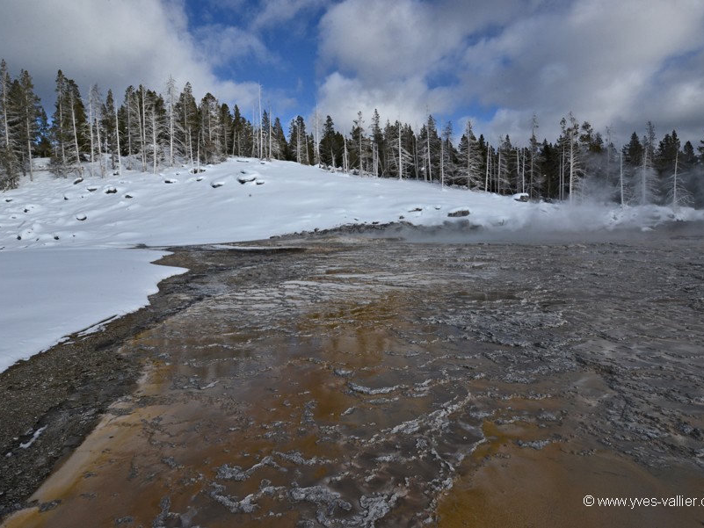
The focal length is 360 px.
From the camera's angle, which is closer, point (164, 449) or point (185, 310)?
point (164, 449)

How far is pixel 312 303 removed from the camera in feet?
25.7

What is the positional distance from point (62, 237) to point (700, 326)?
31434 millimetres

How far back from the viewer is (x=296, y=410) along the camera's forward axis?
3.64 meters

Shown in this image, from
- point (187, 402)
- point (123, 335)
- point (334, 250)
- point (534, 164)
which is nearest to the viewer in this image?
point (187, 402)

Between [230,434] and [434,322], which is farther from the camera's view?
[434,322]

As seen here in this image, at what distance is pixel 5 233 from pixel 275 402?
3280 cm

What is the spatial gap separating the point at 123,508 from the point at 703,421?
475cm

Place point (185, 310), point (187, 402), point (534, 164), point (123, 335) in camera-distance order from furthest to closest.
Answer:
point (534, 164)
point (185, 310)
point (123, 335)
point (187, 402)

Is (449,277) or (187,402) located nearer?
(187,402)

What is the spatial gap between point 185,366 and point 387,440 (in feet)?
9.71

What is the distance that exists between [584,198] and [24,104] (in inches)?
2657

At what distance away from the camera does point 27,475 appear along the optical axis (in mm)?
2763

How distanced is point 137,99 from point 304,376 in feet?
183

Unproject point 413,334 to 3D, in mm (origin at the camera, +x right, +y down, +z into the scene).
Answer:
(976, 1113, 5713)

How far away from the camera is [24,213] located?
31.8 meters

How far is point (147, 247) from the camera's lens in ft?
67.9

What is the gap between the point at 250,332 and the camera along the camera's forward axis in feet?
19.8

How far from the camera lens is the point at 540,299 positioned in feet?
25.2

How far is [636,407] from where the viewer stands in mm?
3443

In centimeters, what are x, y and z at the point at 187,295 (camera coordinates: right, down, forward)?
(-395, 76, 879)

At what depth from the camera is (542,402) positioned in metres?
3.62

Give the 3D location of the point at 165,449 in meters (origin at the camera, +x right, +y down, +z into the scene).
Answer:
(-1.56, 1.56, 3.07)
